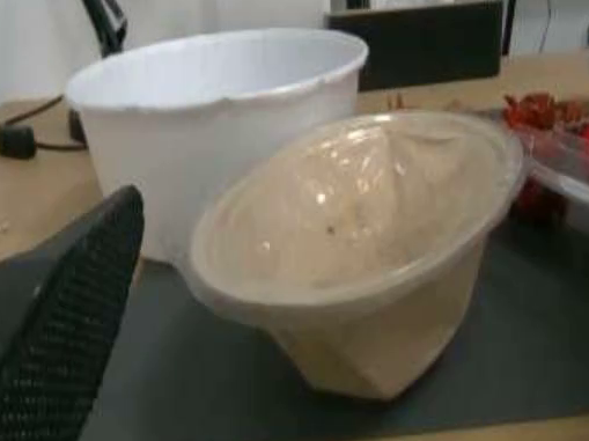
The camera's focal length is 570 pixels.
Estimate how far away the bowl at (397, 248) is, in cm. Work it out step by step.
Physical size ≈ 12.4 cm
Edges: (276, 156), (468, 303)
Size in the image = √((468 − 276)² + (303 − 156)²) = 242 px
Distance = focal length × physical size / size in the image = 570 × 12.4 / 242 = 29.2 cm
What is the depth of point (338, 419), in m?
0.245
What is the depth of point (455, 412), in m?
0.243
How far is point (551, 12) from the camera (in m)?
2.891
